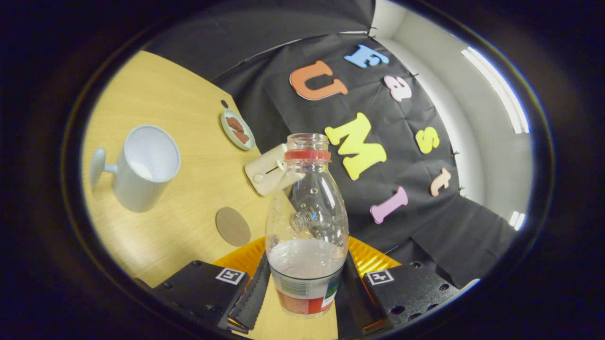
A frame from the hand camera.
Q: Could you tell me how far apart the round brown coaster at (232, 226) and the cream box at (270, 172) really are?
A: I get 216 millimeters.
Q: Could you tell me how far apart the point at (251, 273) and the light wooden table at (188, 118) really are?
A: I get 481 millimeters.
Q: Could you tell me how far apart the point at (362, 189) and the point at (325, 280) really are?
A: I get 824 millimeters.
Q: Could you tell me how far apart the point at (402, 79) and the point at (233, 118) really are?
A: I get 1211 millimeters.
